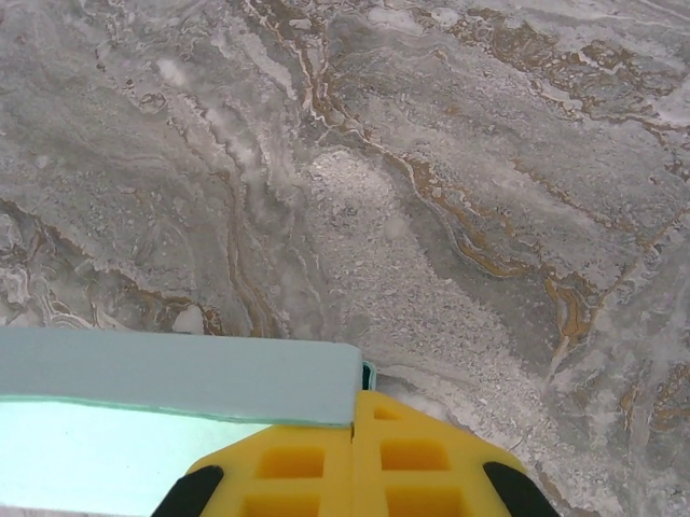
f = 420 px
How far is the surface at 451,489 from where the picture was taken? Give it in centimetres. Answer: 5.8
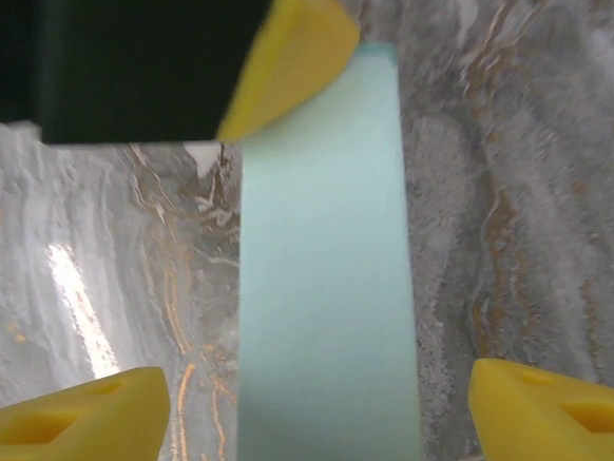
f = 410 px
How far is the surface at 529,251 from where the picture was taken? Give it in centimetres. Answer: 19.5
